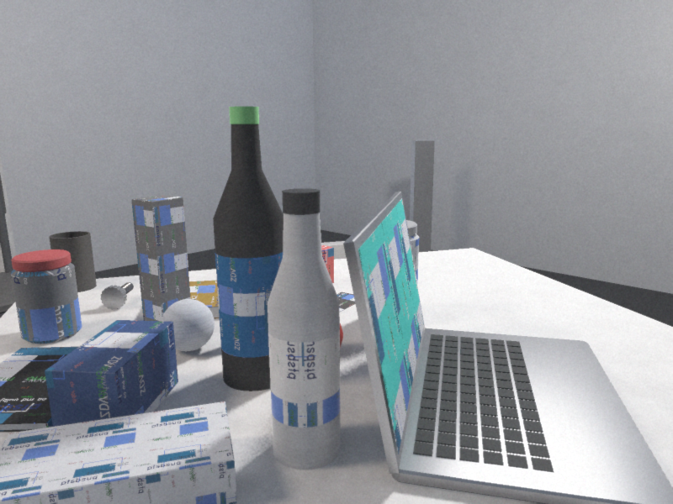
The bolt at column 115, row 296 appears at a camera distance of 82 centimeters.
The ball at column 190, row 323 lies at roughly 63 centimeters from the camera.
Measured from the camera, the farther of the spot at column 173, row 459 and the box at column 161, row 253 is the box at column 161, row 253.
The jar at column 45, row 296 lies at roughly 67 centimeters from the camera.
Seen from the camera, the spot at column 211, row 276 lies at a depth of 100 centimeters.
